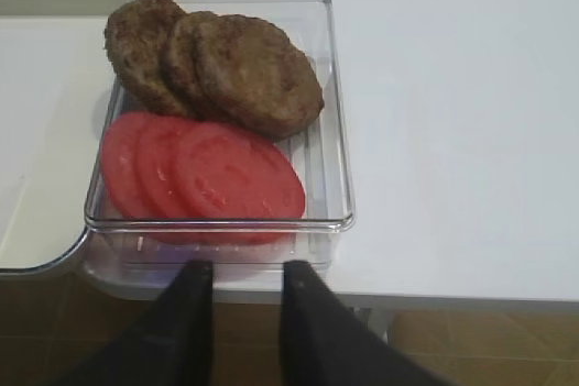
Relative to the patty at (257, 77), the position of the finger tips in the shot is lower.
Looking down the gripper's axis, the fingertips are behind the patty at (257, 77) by 0.224 m.
